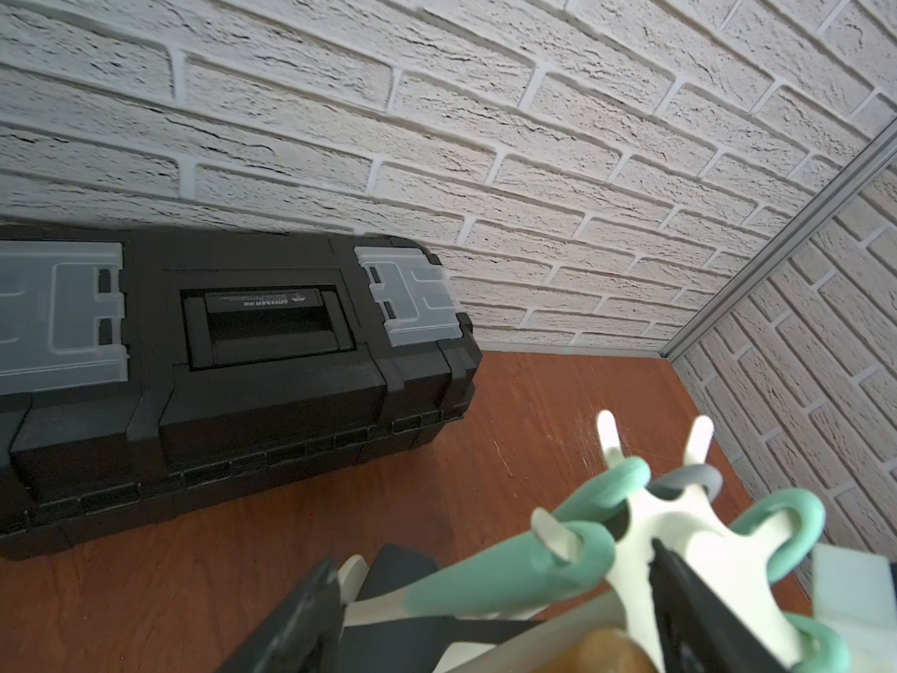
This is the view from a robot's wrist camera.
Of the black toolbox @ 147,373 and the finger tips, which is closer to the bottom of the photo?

The finger tips

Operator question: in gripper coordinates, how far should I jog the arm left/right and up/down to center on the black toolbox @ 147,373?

Left: 25.0 centimeters, then down: 7.3 centimeters

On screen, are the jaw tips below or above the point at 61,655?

Above

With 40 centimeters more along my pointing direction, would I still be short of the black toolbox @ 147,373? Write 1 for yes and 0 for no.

0

